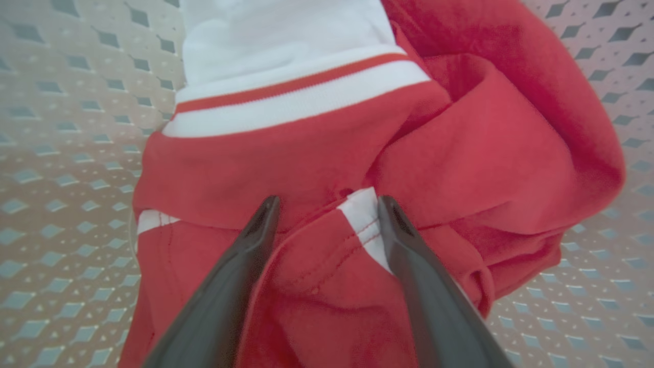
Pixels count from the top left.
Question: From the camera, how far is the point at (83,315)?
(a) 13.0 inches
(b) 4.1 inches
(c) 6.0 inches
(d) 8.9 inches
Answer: b

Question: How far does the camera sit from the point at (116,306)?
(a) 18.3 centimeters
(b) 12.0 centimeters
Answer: b

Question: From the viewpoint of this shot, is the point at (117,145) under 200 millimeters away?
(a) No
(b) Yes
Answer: b

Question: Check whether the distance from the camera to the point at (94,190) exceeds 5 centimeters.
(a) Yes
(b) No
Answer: a

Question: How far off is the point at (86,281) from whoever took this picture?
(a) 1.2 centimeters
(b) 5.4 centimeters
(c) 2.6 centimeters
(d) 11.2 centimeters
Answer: d

